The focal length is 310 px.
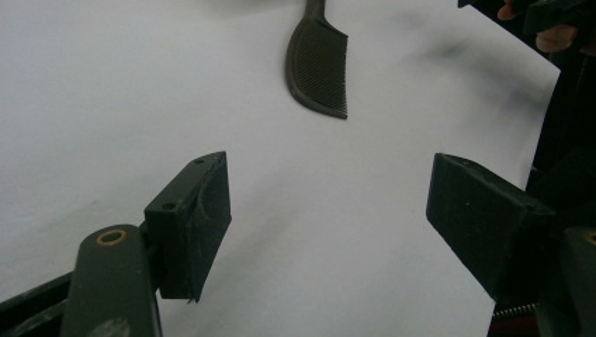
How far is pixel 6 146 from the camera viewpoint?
135mm

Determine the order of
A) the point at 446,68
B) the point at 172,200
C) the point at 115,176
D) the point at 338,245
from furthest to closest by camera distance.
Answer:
the point at 446,68
the point at 338,245
the point at 115,176
the point at 172,200

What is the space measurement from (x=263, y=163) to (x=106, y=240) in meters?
0.116

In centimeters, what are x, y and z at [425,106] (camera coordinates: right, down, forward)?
(11.5, -5.7, 27.7)

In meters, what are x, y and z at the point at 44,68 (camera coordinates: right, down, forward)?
(-0.137, -0.055, 0.164)

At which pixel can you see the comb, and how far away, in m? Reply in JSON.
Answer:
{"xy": [319, 63], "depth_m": 0.246}

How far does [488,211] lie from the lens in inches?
3.05

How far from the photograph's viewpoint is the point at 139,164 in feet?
0.500

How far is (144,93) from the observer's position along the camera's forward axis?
0.177 m

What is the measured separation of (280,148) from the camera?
0.191 m

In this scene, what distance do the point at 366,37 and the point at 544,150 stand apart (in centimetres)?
21.6

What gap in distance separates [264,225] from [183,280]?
0.088 metres

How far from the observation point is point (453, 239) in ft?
0.300

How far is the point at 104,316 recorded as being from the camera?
0.046 metres

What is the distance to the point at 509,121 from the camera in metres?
0.316

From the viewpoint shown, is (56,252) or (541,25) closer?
(56,252)

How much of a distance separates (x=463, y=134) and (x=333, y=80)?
13.0cm

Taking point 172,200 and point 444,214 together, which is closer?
point 172,200
